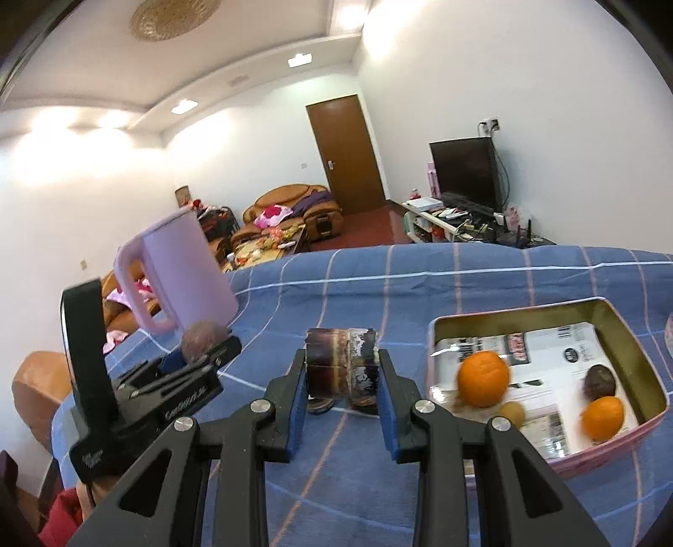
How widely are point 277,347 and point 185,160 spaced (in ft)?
15.725

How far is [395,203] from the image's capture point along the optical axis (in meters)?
4.089

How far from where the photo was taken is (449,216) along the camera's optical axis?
160.0 cm

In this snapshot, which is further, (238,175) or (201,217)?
(238,175)

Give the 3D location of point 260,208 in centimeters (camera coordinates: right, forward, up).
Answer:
(-120.4, 365.2, 122.7)

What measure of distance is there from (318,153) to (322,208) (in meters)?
1.359

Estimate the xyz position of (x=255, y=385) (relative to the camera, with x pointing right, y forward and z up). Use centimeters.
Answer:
(-9.7, 27.2, -11.0)

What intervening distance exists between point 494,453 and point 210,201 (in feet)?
15.606

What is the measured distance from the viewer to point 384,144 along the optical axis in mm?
3378

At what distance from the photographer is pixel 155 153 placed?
3200 millimetres

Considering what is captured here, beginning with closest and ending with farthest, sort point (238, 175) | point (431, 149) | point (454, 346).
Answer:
point (454, 346)
point (431, 149)
point (238, 175)

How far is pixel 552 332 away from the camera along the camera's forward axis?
0.646ft

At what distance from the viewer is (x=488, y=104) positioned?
1.056 metres

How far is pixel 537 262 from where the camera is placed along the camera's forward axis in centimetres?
23.3

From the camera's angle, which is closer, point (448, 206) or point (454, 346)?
point (454, 346)

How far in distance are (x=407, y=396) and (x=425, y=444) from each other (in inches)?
0.85

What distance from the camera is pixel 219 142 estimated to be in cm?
351.4

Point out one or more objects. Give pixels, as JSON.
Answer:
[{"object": "small tan fruit", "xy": [512, 413]}, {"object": "dark round fruit", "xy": [600, 382]}, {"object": "pink tin box", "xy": [433, 333]}]
